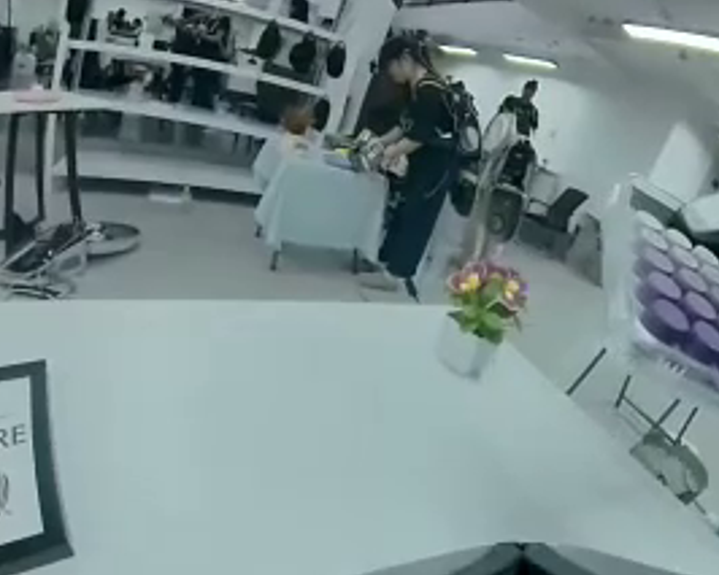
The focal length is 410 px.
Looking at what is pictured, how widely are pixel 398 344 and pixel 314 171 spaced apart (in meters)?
1.963

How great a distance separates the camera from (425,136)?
7.495 feet

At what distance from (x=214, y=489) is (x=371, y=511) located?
5.17 inches

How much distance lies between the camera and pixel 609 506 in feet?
1.172

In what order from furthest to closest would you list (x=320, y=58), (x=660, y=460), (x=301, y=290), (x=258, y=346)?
(x=320, y=58) → (x=301, y=290) → (x=660, y=460) → (x=258, y=346)

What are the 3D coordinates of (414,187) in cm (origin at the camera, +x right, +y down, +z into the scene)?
(31.2, -60.6, 247.2)

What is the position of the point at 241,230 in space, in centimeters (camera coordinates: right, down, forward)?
(-84.7, -40.8, 309.8)

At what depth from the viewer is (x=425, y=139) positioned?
2289mm

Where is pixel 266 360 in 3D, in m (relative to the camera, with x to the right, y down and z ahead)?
(-0.110, 0.082, 0.490)

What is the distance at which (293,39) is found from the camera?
3.142 metres

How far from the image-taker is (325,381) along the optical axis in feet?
1.568

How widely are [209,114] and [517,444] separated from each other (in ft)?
11.611

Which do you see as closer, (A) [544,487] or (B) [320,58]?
(A) [544,487]

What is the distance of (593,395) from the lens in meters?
2.144

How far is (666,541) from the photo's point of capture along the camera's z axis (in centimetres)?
31.3

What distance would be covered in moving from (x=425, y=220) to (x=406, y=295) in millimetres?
513

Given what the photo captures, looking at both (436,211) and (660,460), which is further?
(436,211)

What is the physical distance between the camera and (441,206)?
8.347ft

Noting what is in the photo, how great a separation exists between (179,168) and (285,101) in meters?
1.020

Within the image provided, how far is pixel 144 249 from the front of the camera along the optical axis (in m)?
2.514

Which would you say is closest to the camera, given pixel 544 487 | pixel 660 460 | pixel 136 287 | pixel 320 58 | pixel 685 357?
pixel 685 357

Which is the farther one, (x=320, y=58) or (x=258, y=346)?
(x=320, y=58)

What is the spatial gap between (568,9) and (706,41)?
203.0cm
